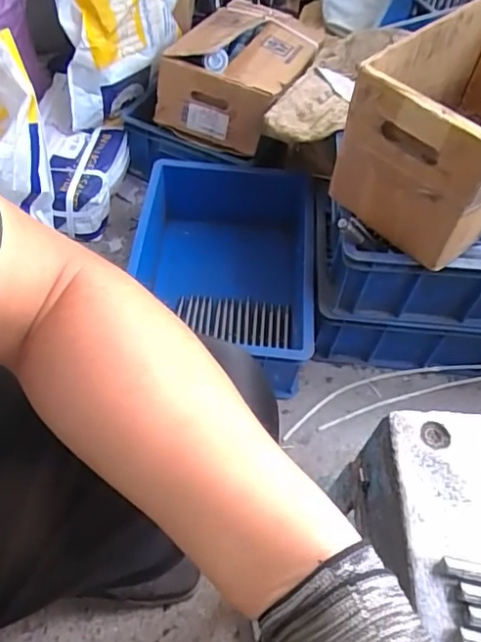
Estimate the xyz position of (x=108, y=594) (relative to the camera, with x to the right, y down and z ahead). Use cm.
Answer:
(-16.9, 34.6, 70.6)

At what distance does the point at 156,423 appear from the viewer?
0.971 ft

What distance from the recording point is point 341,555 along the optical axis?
25.7 cm

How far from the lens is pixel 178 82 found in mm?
945

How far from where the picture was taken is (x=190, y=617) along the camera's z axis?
73.6cm

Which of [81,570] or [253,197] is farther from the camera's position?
[253,197]

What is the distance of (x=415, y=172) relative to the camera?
64.2 cm

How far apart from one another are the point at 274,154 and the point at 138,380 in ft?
2.49

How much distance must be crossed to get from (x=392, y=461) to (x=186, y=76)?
770 millimetres

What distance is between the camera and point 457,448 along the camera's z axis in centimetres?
42.0

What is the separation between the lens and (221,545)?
11.01 inches

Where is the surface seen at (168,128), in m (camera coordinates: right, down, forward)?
(-0.137, -0.366, 1.018)

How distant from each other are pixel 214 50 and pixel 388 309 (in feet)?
1.72

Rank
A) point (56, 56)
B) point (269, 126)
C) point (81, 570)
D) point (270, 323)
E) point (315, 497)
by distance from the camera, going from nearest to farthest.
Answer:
point (315, 497) < point (81, 570) < point (269, 126) < point (270, 323) < point (56, 56)

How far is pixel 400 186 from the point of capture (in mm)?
672

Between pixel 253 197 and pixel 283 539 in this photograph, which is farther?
pixel 253 197

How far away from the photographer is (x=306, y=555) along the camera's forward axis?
26.0 centimetres

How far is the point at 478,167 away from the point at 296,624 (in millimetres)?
491

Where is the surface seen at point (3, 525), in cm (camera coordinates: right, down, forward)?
(-16.6, 14.2, 38.2)

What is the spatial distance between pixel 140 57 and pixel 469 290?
74.2 centimetres

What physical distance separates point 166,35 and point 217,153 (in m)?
0.28

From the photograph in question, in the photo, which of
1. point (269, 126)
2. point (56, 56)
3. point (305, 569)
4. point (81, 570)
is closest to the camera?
point (305, 569)

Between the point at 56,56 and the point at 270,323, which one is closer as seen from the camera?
the point at 270,323
